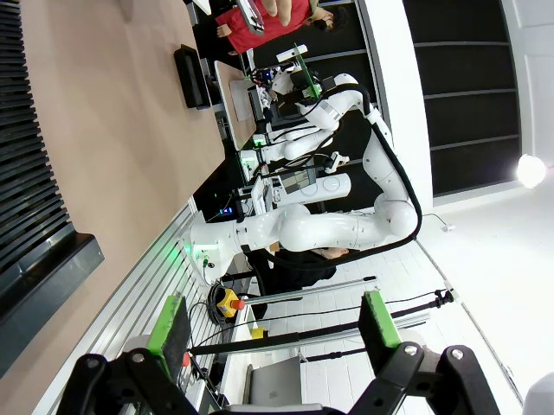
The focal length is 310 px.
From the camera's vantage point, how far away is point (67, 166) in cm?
30.9

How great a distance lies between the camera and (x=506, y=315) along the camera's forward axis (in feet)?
8.226

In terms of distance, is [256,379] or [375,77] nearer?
[256,379]

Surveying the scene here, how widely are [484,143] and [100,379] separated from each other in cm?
596.6

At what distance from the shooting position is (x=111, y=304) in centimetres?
54.6

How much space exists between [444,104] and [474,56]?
42.02 inches

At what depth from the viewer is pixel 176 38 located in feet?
2.465

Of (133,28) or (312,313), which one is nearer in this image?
(133,28)

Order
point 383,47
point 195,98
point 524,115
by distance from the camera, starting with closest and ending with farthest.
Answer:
point 195,98 < point 383,47 < point 524,115

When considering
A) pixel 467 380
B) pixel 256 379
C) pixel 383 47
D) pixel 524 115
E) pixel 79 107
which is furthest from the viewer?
pixel 524 115

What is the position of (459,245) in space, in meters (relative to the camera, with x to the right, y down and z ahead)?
(2.542, 0.471, 3.834)

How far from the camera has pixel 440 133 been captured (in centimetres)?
458.8

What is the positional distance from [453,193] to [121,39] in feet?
18.422

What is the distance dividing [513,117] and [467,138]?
3.792ft

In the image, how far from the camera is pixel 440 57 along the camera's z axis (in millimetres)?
4088

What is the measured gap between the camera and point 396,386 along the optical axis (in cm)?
8.5

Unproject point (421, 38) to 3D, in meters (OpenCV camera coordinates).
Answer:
(2.268, -2.709, 3.989)

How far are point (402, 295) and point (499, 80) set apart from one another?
4.078 metres

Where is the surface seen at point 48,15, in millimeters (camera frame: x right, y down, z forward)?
(-293, -254, 265)

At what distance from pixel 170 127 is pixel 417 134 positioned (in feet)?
14.943

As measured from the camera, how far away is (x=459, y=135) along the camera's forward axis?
4572mm

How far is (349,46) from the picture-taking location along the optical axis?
13.508 ft

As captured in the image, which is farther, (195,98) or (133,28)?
(195,98)
